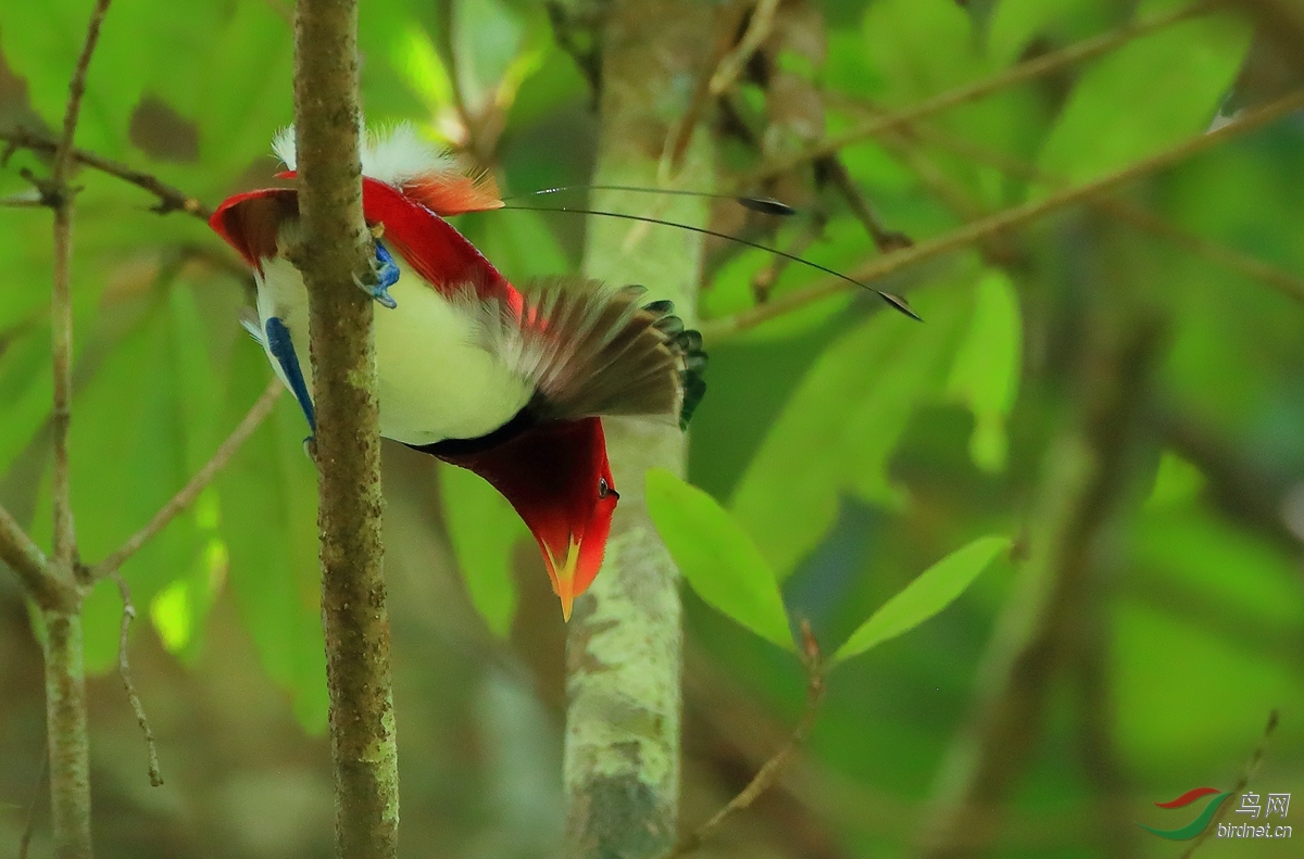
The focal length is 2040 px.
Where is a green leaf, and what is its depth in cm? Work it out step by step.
Position in the image: (274, 541)
Edges: (248, 343), (305, 729)
Size in the image = sqrt((305 - 248)**2 + (729 - 343)**2) = 390 px
Real size ~ 15.1 cm
Distance = focal length * real size / size in the image = 2040 * 15.1 / 390 = 79.0 cm
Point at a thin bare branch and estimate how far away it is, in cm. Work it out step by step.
Position in the image: (128, 677)
Edges: (115, 570), (154, 786)
Size in the image = sqrt((154 - 115)**2 + (786 - 570)**2) = 219 px
Real size ~ 5.9 cm
Distance = focal length * real size / size in the image = 2040 * 5.9 / 219 = 55.0 cm
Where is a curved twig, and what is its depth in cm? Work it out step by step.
Position in the image: (193, 482)
Edges: (97, 579), (281, 386)
Size in the image = sqrt((281 - 97)**2 + (579 - 386)**2) = 267 px
Real size ~ 8.2 cm
Distance = focal length * real size / size in the image = 2040 * 8.2 / 267 = 62.7 cm
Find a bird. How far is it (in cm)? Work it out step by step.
Position in the image: (478, 344)
Edges: (263, 188), (615, 489)
Size in the image = sqrt((615 - 263)**2 + (489 - 188)**2) = 463 px
Real size ~ 13.0 cm
Distance = focal length * real size / size in the image = 2040 * 13.0 / 463 = 57.3 cm
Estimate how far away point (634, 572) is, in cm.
66.1
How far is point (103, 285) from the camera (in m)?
0.75
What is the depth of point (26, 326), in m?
0.74
